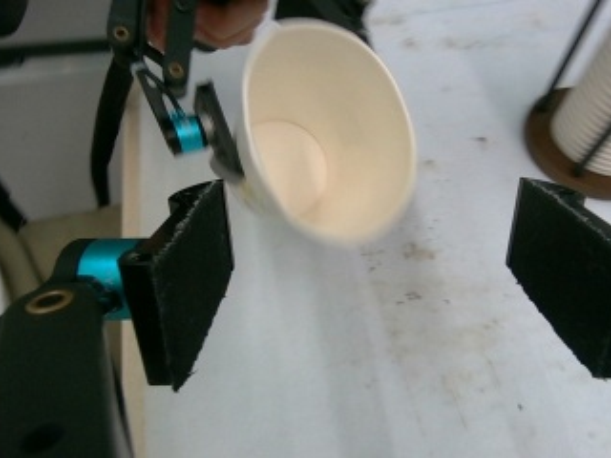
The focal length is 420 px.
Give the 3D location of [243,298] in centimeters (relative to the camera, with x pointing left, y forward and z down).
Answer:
(3.7, 25.8, 4.3)

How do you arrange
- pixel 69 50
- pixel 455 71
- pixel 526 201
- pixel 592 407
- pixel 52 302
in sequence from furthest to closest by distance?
pixel 69 50 → pixel 455 71 → pixel 592 407 → pixel 526 201 → pixel 52 302

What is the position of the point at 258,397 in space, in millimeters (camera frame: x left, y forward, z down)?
(25, 228, 92)

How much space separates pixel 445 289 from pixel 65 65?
1.445m

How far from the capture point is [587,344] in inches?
3.03

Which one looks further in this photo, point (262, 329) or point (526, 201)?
point (262, 329)

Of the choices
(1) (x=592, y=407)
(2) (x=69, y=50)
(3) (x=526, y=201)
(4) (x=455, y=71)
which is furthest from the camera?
(2) (x=69, y=50)

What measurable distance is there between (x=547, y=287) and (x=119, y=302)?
0.301 ft

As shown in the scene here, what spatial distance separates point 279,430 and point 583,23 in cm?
31.0

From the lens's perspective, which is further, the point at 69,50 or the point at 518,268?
the point at 69,50

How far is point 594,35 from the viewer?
14.86 inches

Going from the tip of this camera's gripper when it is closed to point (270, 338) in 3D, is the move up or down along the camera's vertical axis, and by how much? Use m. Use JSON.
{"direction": "down", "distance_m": 0.058}

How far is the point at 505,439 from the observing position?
0.688 feet

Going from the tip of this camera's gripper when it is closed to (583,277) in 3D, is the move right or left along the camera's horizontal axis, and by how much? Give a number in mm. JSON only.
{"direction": "right", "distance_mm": 37}

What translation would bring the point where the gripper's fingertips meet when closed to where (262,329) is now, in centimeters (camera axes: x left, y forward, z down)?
(4.2, 13.6, 5.3)

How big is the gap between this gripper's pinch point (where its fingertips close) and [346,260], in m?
0.157

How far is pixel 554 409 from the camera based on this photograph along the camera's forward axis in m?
0.215

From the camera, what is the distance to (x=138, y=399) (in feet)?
0.759

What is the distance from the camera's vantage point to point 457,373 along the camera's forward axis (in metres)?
0.228

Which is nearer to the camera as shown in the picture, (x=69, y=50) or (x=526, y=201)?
(x=526, y=201)

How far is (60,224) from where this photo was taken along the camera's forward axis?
0.409 meters

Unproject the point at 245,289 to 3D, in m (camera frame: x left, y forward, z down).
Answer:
(0.037, 0.262, 0.037)

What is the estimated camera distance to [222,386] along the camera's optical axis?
23.2 centimetres

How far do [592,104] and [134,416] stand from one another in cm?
33.3

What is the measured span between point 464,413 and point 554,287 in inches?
6.26

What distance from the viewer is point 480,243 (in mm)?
269

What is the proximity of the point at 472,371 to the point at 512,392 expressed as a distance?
0.93 inches
